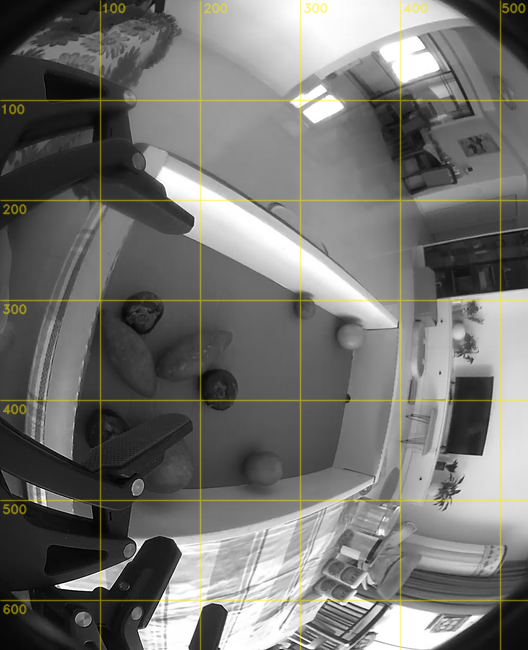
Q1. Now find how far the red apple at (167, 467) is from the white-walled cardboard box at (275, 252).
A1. 23.9 cm

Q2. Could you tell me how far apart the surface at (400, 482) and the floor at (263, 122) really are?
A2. 348.0 cm

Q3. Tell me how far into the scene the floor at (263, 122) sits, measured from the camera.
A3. 124.4 cm

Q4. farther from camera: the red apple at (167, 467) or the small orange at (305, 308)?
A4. The small orange

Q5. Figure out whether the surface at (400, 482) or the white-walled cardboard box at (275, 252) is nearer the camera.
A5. The white-walled cardboard box at (275, 252)

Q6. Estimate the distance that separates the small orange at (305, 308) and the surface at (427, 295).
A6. 258.4 cm

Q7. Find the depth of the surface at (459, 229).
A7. 305.9 cm

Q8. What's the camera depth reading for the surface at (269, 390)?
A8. 33.2 cm

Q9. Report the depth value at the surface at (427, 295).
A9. 224.5 cm

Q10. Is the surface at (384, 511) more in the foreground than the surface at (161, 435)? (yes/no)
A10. No

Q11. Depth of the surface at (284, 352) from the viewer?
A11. 35.4 cm

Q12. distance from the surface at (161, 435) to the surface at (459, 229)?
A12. 485.4 cm

